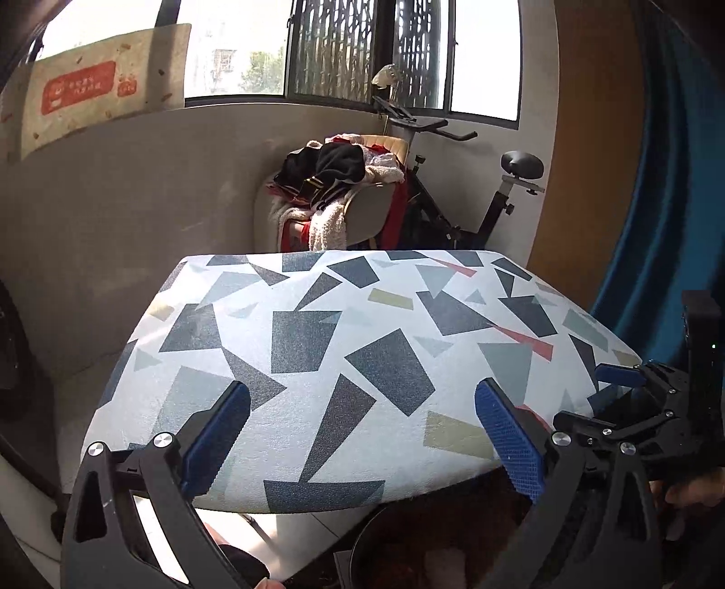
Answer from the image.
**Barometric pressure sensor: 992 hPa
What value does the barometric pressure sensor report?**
992 hPa

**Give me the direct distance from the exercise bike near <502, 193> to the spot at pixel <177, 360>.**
51 inches.

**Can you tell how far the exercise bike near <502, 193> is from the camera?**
42 inches.

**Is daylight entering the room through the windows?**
Yes, daylight is entering through the windows.

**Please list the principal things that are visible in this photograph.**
The photograph shows a table with a geometric-patterned covering, an exercise bike, a chair piled with clothes, windows, a blue curtain and gripper fingers with blue pads.

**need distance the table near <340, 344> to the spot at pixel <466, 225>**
54 inches.

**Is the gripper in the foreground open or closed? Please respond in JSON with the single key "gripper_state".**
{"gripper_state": "open"}

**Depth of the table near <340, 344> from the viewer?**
16 inches.

